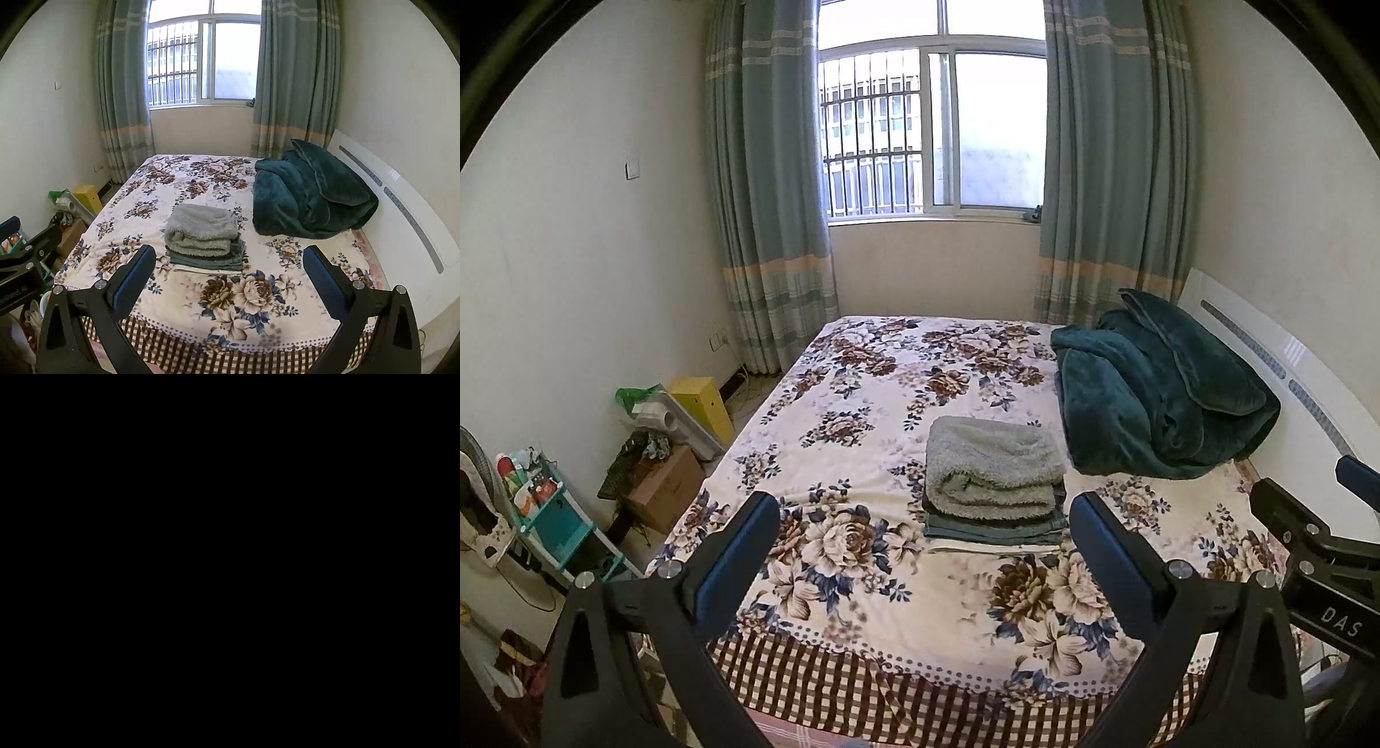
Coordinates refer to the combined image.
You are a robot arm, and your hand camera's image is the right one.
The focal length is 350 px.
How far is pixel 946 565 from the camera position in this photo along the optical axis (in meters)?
0.68

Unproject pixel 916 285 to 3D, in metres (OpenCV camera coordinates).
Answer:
(-0.048, -0.617, 2.037)

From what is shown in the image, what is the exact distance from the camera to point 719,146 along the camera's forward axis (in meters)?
1.47

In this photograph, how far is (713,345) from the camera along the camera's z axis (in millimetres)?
2002

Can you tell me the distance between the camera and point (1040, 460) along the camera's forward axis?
67.0cm

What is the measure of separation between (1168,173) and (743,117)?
2.34m

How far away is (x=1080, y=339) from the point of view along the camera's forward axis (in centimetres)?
122.2

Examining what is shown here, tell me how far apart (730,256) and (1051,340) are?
1938 millimetres

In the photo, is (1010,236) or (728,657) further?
(1010,236)

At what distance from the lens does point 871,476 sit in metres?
0.90

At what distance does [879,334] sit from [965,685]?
145.4 cm

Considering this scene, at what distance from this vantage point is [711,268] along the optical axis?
1.89 metres

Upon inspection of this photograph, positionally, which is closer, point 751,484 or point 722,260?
point 751,484

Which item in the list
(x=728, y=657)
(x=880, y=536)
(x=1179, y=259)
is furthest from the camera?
(x=1179, y=259)

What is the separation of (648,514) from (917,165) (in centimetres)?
228.4

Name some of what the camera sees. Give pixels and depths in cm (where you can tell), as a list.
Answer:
- folded grey fleece blanket [993, 467]: 66.5 cm
- bed [863, 404]: 119.6 cm
- barred window [933, 126]
- folded pants [993, 527]: 69.1 cm
- cardboard box [665, 490]: 120.2 cm
- crumpled dark teal blanket [1156, 397]: 87.4 cm

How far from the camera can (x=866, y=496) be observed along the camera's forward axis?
2.762 feet

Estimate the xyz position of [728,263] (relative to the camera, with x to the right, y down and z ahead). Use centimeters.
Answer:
(-125.8, -80.0, 191.6)
